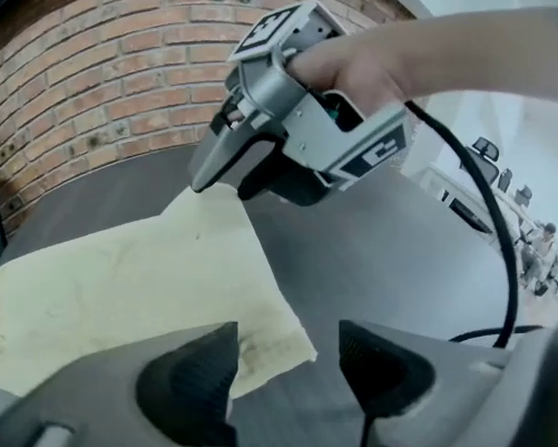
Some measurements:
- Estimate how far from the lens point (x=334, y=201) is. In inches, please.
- 10.9 in.
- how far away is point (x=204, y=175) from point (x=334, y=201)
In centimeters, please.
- Estimated: 21.0 cm.
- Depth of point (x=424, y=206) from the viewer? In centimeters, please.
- 30.9 cm from the camera.
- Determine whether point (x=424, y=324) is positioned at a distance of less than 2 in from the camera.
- Nope
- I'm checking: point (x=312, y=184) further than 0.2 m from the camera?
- Nope
